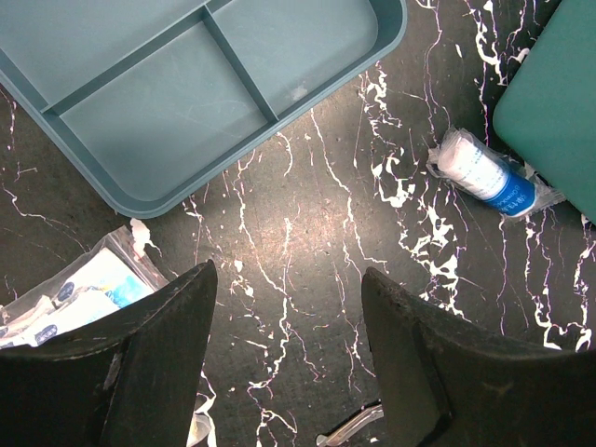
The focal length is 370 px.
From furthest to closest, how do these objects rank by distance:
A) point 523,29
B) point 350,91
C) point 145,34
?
point 523,29 > point 350,91 > point 145,34

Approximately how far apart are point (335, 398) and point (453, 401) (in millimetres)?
274

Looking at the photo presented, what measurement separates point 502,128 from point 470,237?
0.298 feet

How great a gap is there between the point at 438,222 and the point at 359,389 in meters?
0.16

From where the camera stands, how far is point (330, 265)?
11.07 inches

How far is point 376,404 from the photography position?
32.6cm

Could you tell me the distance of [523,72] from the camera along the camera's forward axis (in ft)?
0.89

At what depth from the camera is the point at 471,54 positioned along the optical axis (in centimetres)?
27.4

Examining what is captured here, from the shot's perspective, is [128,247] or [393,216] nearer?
[128,247]

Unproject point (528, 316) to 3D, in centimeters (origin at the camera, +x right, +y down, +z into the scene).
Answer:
(23.3, 8.8, 35.5)

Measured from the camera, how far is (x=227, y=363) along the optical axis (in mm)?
276

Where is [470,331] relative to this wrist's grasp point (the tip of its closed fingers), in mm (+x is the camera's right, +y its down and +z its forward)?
(42, 5, -68)

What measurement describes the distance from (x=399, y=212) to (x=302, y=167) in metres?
0.09

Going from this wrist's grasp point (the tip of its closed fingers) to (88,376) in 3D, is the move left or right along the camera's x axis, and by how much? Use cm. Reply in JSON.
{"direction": "left", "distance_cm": 3.1}

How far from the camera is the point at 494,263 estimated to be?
1.073ft

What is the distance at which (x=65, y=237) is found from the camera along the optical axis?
225 millimetres

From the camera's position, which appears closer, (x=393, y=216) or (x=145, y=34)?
(x=145, y=34)

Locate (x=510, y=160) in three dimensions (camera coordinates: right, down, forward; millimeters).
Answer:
(185, -55, 306)

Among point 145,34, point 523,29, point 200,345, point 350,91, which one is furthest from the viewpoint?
point 523,29

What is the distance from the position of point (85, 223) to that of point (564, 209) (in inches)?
15.71

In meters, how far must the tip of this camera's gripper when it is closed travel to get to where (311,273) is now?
0.13

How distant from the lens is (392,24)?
0.23 m

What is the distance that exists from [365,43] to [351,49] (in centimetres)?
1.1

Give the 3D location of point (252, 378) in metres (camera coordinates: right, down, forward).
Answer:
(-0.030, 0.119, 0.284)

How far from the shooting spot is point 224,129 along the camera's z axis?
23.5 centimetres

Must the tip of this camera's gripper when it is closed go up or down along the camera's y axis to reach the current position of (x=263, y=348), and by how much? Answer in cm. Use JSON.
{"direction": "down", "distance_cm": 7.6}

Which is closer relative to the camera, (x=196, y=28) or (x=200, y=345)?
(x=200, y=345)
